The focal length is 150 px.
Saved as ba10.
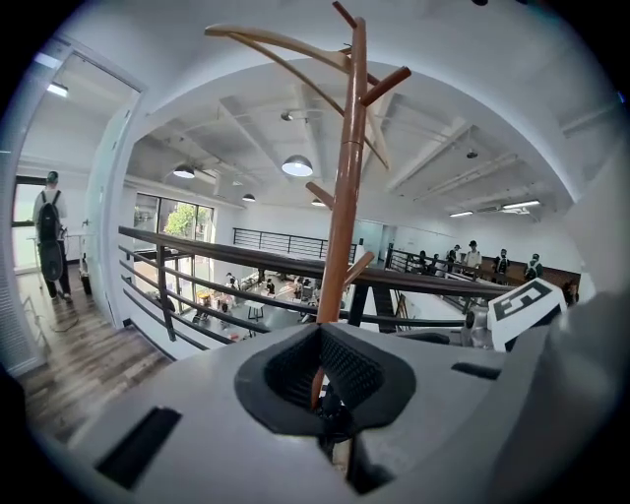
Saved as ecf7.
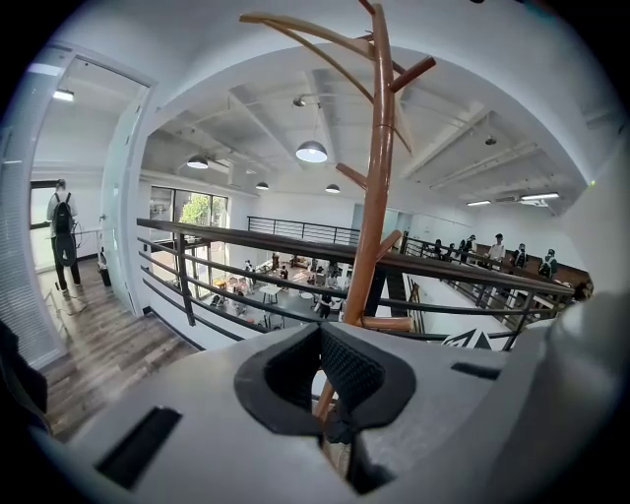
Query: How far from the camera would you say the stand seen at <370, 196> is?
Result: Roughly 0.19 metres.
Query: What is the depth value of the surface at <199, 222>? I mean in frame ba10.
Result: Roughly 4.87 metres from the viewpoint.
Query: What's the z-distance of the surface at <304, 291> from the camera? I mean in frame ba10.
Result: It's roughly 6.07 metres from the lens.
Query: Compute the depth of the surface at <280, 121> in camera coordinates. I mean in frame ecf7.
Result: Around 3.04 metres.
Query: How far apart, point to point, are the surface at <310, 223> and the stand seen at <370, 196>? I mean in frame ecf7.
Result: About 6.12 metres, straight-line.
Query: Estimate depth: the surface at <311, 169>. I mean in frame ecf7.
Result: Around 5.58 metres.
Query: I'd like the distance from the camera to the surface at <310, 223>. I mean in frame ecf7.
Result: 6.21 metres or so.
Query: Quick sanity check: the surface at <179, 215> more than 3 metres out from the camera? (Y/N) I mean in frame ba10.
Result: Y
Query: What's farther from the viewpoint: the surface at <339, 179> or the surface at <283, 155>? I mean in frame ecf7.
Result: The surface at <339, 179> lies farther out.
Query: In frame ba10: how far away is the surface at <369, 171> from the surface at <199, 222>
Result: Approximately 6.67 metres.
